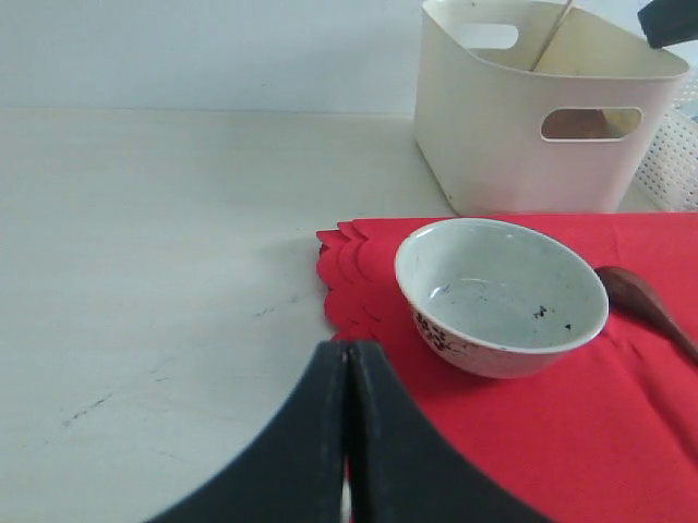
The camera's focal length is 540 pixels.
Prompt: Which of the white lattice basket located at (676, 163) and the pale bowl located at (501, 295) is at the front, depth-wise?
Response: pale bowl

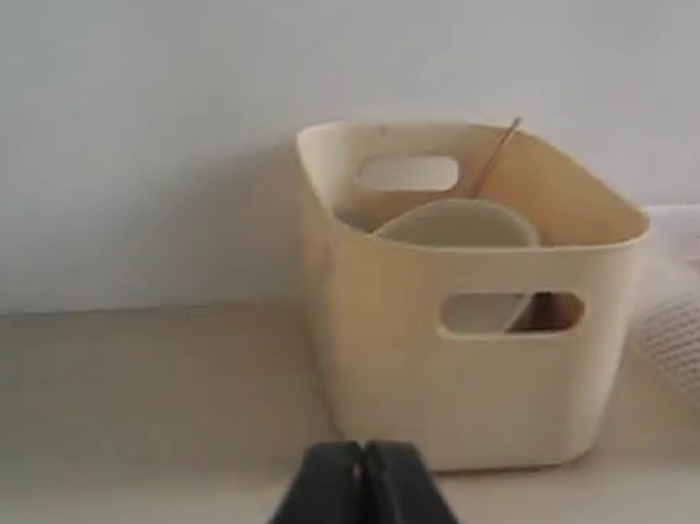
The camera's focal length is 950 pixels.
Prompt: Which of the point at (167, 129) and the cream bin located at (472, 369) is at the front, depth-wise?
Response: cream bin located at (472, 369)

